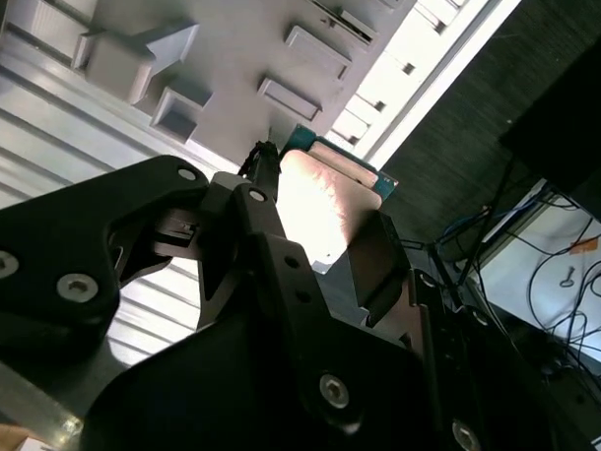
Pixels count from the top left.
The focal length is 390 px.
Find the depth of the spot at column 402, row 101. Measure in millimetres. 358 millimetres
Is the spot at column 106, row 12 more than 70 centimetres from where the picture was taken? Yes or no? no
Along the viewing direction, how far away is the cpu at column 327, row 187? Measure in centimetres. 15 centimetres
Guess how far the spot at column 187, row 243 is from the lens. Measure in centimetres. 11 centimetres
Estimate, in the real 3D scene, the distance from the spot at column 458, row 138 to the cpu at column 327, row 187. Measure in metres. 1.23 metres
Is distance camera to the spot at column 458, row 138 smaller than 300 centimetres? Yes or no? yes
